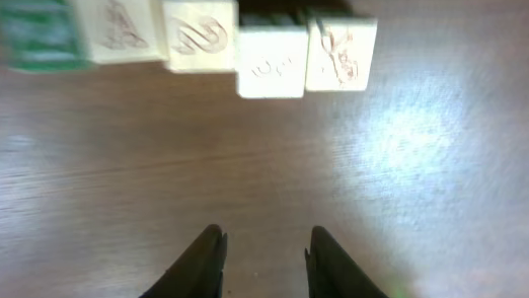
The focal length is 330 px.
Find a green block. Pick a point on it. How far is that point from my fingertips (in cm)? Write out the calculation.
Where the fingertips would meet: at (264, 242), depth ≈ 9.5 cm
Green block: at (31, 15), depth ≈ 13.0 cm
Ahead = object depth - fingertip depth = 13.0 - 9.5 = 3.5 cm
Right of the fingertips ≈ -9.3 cm
Down from the fingertips ≈ -7.7 cm
Total distance = sqrt(ahead^2 + right^2 + down^2) = sqrt(3.5^2 + (-9.3)^2 + (-7.7)^2) = 12.6 cm
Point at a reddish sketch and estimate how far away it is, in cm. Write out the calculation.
Pixel: (212, 38)
Edge pixels: (178, 36), (226, 34)
Span in pixels = sqrt((226 - 178)^2 + (36 - 34)^2) = 48 px
Physical span ≈ 2.1 cm
Distance = focal length * physical span / span in pixels = 330 * 2.1 / 48 = 14.4 cm
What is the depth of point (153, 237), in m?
0.230
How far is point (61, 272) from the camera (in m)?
0.237
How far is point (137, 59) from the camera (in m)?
0.141
